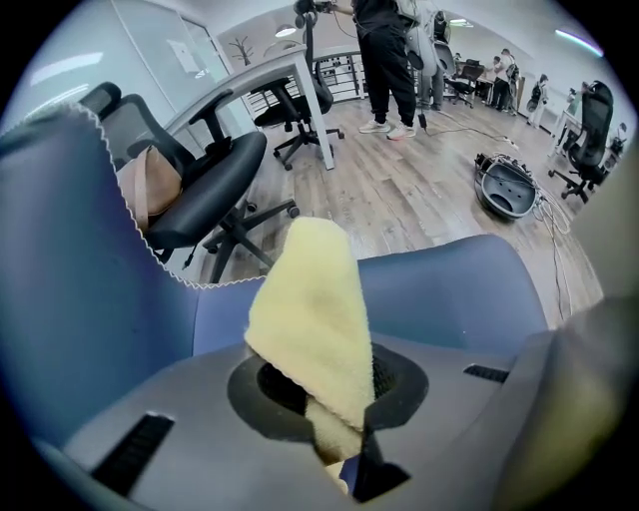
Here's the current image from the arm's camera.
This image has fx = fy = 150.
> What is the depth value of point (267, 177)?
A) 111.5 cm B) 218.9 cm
A) 111.5 cm
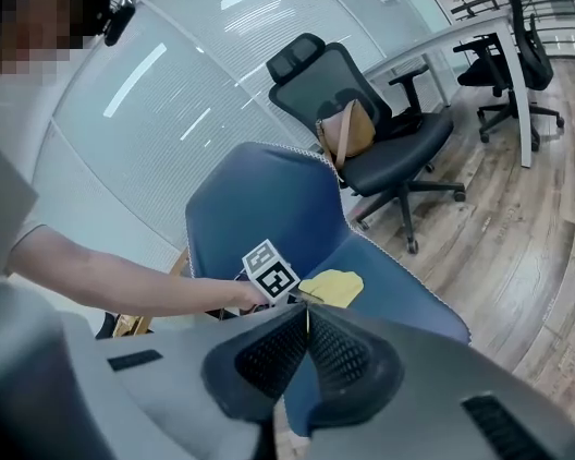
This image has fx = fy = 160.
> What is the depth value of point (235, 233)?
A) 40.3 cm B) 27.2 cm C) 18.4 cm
A) 40.3 cm
